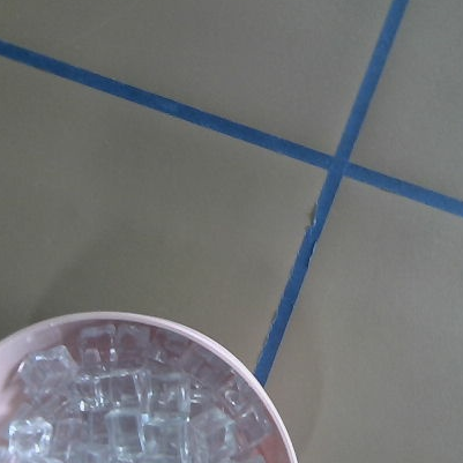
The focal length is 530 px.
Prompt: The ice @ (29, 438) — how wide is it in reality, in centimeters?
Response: 2.4 centimeters

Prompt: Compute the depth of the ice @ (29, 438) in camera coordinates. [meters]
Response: 0.311 meters

